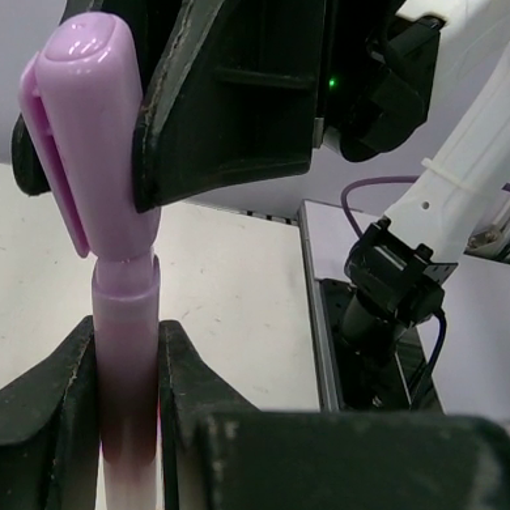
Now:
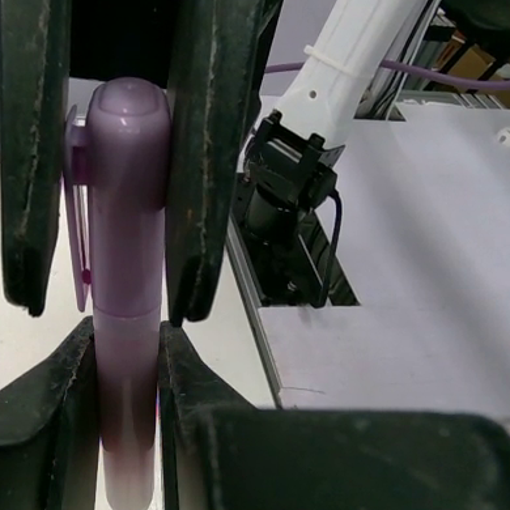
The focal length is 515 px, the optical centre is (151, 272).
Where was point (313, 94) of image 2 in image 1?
[426, 205]
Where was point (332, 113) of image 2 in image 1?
[445, 226]
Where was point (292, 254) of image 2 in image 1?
[384, 370]
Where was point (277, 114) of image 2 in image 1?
[386, 220]
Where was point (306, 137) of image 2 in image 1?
[414, 247]
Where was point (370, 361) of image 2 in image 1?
hidden
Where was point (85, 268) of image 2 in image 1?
moved
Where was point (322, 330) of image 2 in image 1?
hidden
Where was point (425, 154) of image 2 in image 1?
out of view
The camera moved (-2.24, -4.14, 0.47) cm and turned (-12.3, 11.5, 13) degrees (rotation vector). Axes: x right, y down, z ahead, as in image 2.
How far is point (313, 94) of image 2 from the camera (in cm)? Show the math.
In image 1: (426, 205)
Lens distortion: small
With the camera's turn undone = (426, 205) rotated by (12.3, -11.5, -13) degrees = (284, 49)
Parallax in y = 49 - 94 = -45 px
Pixels from centre = 49 - 272 = -223 px
Depth = (focal length * move down - pixels from centre * move ahead) / parallax = (515 * (-4.14) - (-223) * 0.47) / (-45) = (-2132.1 - (-104.81)) / (-45) = -2027.29 / (-45) = 45.1 cm
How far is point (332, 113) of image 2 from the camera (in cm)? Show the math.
In image 1: (445, 226)
Lens distortion: small
With the camera's turn undone = (445, 226) rotated by (12.3, -11.5, -13) degrees = (304, 67)
Parallax in y = 67 - 113 = -46 px
Pixels from centre = 67 - 272 = -205 px
Depth = (focal length * move down - pixels from centre * move ahead) / parallax = (515 * (-4.14) - (-205) * 0.47) / (-46) = (-2132.1 - (-96.35)) / (-46) = -2035.75 / (-46) = 44.3 cm
